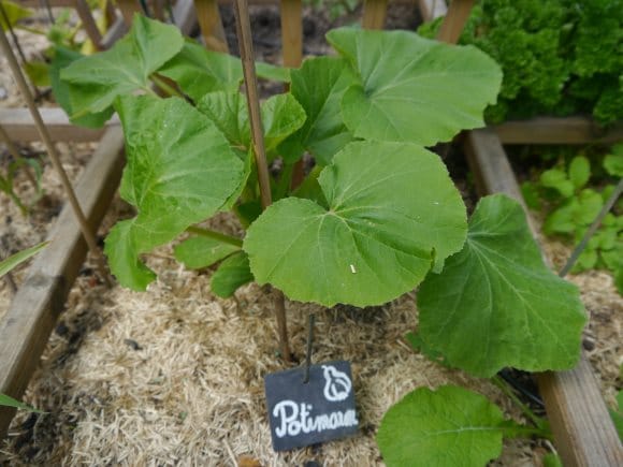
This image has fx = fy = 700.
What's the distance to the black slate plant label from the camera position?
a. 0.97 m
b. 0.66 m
b

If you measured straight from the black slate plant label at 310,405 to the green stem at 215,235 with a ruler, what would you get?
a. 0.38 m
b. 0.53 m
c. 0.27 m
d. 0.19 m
d

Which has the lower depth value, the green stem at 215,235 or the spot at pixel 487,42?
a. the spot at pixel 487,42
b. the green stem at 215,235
b

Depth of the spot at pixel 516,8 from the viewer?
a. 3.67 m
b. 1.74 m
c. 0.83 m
c

